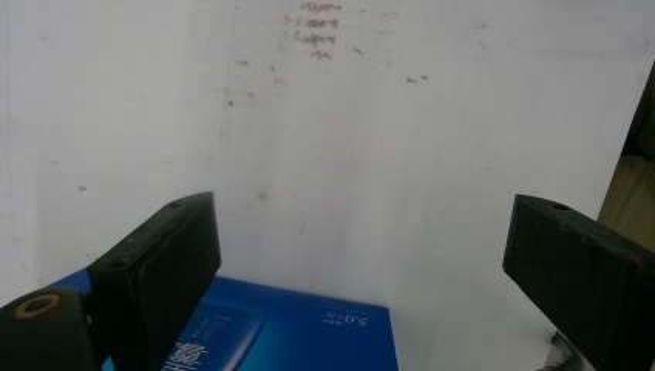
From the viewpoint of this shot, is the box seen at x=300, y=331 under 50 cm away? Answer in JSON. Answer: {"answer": true}
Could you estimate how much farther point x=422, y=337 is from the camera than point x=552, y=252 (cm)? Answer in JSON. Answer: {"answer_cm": 20.5}
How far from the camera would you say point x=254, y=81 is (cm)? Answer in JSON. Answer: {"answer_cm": 25.4}
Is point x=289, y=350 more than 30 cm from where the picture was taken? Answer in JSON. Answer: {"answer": false}
